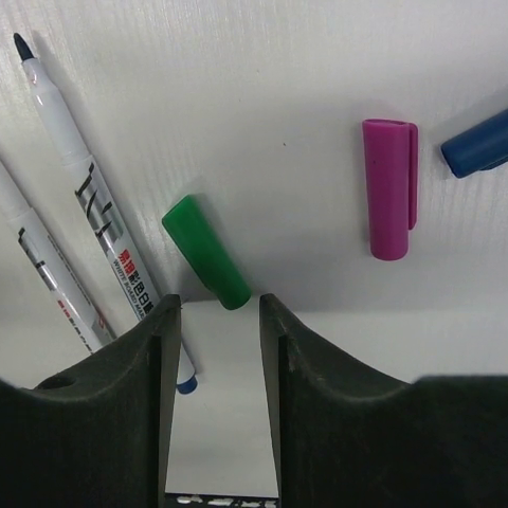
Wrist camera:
Q: Scrolling through this picture from its lower end, which of the green cap near [185, 222] or the magenta cap near [389, 140] do you come across first?
A: the green cap
Q: After spinning the image half a turn, is the magenta cap near [389, 140] on the left-hand side?
A: yes
Q: Someone faces the lens and wants the magenta cap near [389, 140]. Starting from the green cap near [185, 222], which way should they reach, their right or left?
A: left
